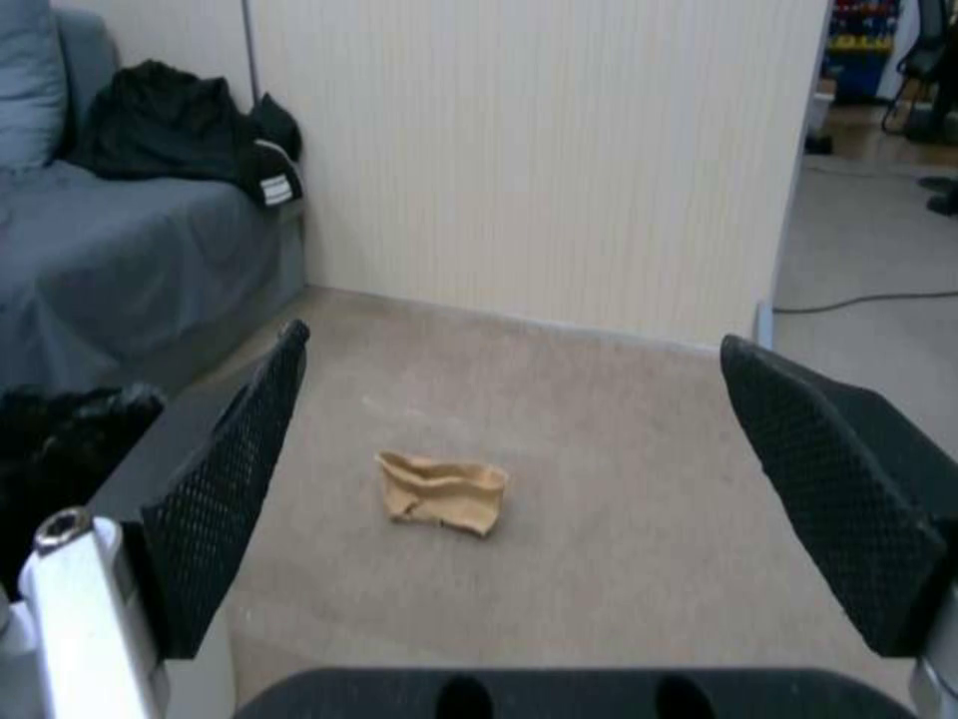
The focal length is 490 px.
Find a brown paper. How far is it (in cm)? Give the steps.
Location: (424, 490)
Edge pixels: (384, 481), (501, 503)
Span in the image = sqrt((501 - 384)**2 + (503 - 481)**2) = 119 px
Actual span ~ 18.2 cm
Depth = focal length * actual span / span in the image = 490 * 18.2 / 119 = 74.9 cm
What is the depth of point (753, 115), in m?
1.026
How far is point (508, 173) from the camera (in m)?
1.191
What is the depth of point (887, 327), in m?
1.310
